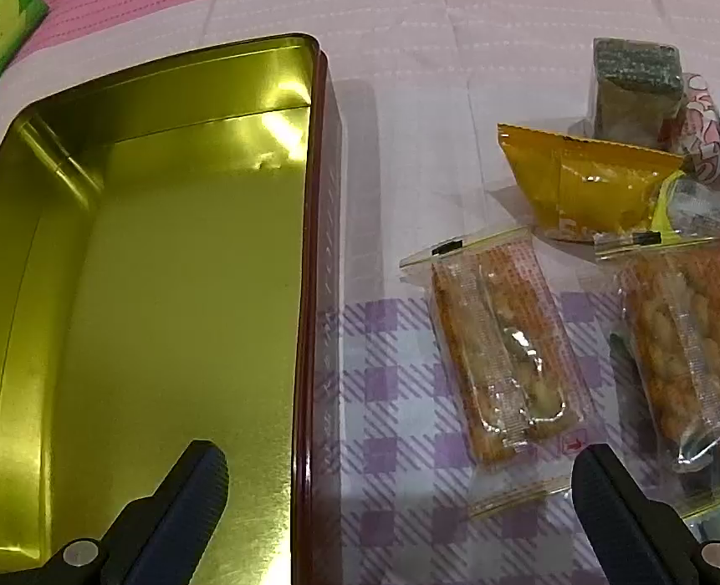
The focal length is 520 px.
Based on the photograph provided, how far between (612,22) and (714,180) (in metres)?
0.130

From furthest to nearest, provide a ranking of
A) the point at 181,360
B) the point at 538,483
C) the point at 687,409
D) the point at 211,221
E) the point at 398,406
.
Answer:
the point at 211,221, the point at 181,360, the point at 398,406, the point at 538,483, the point at 687,409

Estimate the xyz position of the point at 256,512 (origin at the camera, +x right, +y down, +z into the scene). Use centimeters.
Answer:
(-3.9, 8.1, 17.6)

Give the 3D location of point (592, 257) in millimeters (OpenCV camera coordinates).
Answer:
(91, -14, 187)

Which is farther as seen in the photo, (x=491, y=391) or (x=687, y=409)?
(x=491, y=391)

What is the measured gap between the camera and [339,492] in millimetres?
170

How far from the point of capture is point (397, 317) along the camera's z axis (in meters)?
0.189

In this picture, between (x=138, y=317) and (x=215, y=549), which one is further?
(x=138, y=317)

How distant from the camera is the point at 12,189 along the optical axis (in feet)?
0.688

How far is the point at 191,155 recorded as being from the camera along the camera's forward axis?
9.49 inches

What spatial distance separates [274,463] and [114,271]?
118 millimetres

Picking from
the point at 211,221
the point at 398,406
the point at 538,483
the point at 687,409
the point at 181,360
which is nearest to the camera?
the point at 687,409

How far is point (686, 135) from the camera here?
176 mm

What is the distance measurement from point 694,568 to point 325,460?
120 millimetres

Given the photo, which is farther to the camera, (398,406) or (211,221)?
(211,221)

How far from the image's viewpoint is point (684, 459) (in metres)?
0.134

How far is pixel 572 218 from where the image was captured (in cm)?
19.0

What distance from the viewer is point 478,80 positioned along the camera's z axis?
0.234 meters

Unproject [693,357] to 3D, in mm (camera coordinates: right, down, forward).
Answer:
(109, 21, 142)

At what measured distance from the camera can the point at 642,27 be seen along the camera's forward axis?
240mm

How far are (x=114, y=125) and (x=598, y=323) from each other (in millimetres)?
250

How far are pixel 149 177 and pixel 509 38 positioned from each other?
7.93 inches

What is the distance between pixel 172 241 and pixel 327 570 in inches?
6.00
